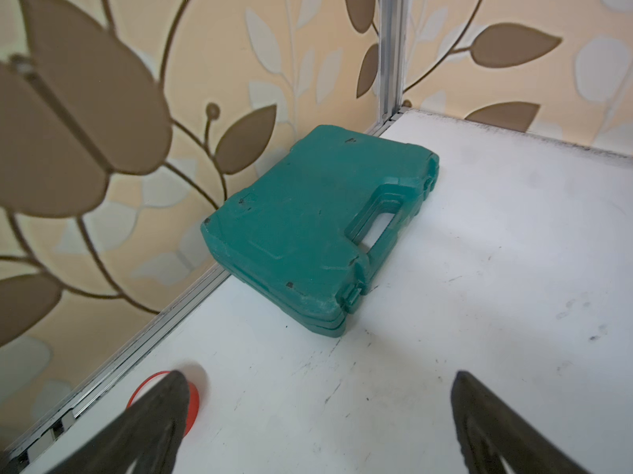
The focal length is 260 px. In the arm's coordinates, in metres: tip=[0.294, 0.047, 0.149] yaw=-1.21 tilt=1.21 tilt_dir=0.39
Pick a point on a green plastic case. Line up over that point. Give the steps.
Green plastic case: at (304, 221)
Spot straight below the gripper: (336, 442)
Error right in the picture ≈ -0.022 m
Error up in the picture ≈ 0.165 m
Picture right, in the arm's axes = (cos(yaw), sin(yaw)) = (cos(-1.21), sin(-1.21)) = (0.353, -0.936)
Picture up, in the arm's axes = (-sin(yaw), cos(yaw)) = (0.936, 0.353)
Move = error right * picture right + error up * picture up = -0.022 * (0.353, -0.936) + 0.165 * (0.936, 0.353) = (0.147, 0.079) m
Goal = tip + move = (0.294, 0.047) + (0.147, 0.079) = (0.441, 0.126) m
Length of the move = sqrt(0.147^2 + 0.079^2) = 0.167 m
Already lined up (within 0.02 m)? 0.167 >= 0.02, so no
